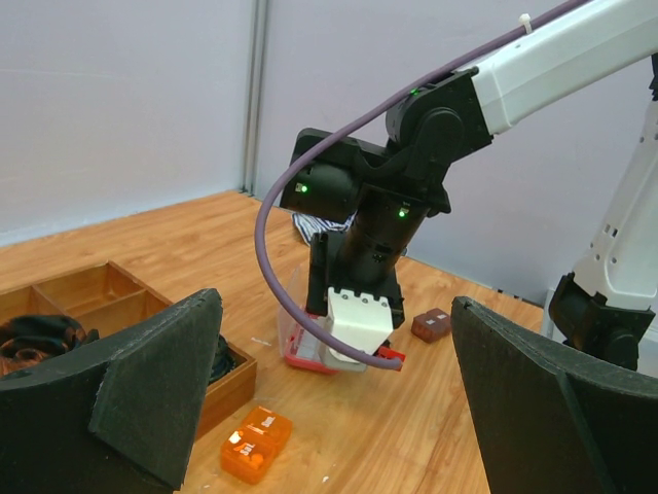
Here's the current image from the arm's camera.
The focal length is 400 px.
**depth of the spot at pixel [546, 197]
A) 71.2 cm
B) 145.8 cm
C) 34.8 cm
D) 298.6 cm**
A) 71.2 cm

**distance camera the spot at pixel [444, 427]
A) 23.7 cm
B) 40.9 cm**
B) 40.9 cm

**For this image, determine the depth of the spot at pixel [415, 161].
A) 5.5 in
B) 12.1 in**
B) 12.1 in

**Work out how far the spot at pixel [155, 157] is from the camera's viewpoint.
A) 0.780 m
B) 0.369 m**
A) 0.780 m

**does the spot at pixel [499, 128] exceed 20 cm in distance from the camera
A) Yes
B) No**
A) Yes

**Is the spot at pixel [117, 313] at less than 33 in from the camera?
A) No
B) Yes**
B) Yes

